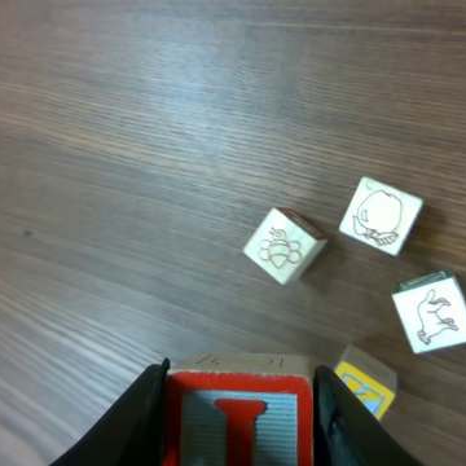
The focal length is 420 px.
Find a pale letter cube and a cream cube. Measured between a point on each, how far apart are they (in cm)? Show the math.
Pale letter cube: pixel (430, 303), depth ≈ 19.5 cm
Cream cube: pixel (286, 244), depth ≈ 22.0 cm
Gap across the image ≈ 7.0 cm
Depth gap = 22.0 − 19.5 = 2.5 cm
Distance = √(gap across the image² + depth gap²) = √(7.0² + 2.5²) = 7.4 cm
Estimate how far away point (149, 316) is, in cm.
29.1
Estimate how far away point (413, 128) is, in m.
0.221
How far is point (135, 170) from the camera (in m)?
0.290
